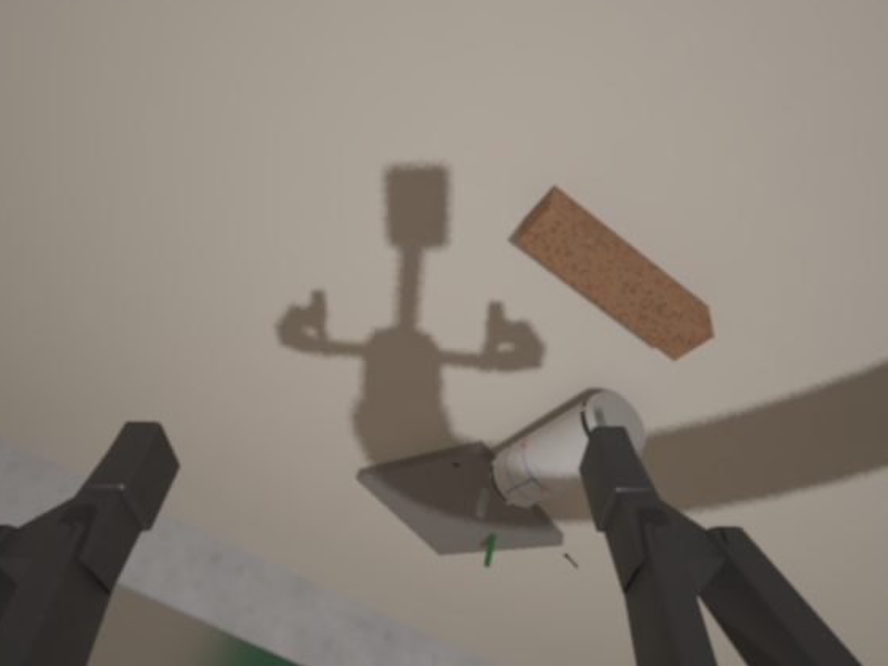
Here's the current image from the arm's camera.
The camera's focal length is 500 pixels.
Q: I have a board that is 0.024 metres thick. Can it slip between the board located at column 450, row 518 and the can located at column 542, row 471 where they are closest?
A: no
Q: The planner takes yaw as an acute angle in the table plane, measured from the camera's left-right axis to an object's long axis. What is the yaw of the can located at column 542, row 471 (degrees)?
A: 56 deg
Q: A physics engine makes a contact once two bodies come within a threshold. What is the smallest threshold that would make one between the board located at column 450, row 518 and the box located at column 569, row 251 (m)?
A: 0.206 metres
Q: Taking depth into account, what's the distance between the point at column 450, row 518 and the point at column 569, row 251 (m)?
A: 0.377 metres
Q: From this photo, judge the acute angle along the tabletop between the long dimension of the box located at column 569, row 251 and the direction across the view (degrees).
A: 33 deg
